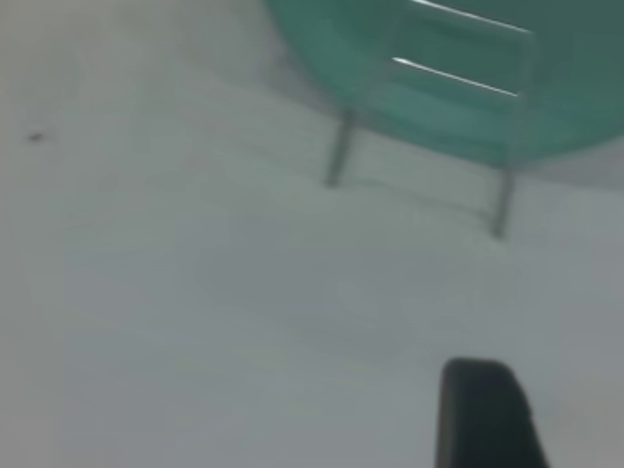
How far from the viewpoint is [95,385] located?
47.3 centimetres

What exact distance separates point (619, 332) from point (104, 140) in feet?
0.877

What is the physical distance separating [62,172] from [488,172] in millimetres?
216

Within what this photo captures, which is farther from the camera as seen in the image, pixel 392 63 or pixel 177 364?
pixel 392 63

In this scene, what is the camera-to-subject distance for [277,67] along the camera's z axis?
0.569 metres

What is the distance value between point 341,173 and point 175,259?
0.097 metres

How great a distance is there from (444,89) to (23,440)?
26.0 cm

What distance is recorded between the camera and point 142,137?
54.1 centimetres

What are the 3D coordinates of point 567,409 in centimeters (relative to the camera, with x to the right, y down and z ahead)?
(11.3, 7.8, 48.8)

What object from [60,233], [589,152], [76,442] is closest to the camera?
[76,442]

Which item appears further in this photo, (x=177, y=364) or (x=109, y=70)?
(x=109, y=70)

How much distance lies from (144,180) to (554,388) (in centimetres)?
21.8

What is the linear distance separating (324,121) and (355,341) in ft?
0.409

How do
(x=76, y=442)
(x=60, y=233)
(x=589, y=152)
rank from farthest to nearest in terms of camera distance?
(x=589, y=152)
(x=60, y=233)
(x=76, y=442)

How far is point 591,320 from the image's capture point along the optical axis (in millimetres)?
511

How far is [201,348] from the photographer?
0.486 m

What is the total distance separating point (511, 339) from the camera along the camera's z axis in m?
0.503

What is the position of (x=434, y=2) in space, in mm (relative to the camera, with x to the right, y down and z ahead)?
(56, -106, 486)

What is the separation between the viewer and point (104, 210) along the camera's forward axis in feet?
1.697

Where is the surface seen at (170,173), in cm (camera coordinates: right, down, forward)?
(-7.1, -3.0, 53.1)

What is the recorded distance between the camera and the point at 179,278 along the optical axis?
0.503m

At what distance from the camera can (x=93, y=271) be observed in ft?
1.641

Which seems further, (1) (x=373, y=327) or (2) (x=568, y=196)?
(2) (x=568, y=196)
